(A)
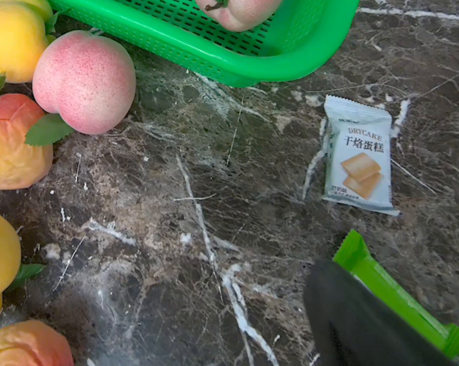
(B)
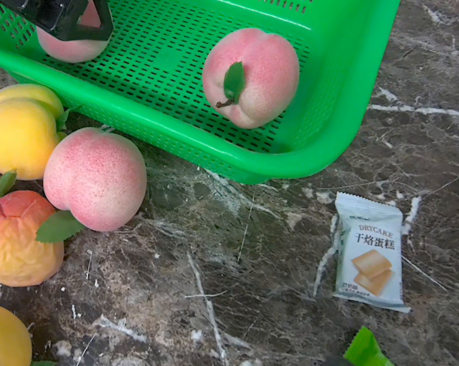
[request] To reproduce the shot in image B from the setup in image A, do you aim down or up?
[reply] Up
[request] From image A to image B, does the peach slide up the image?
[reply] No
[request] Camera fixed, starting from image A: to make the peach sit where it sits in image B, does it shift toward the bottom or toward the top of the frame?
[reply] Toward the bottom
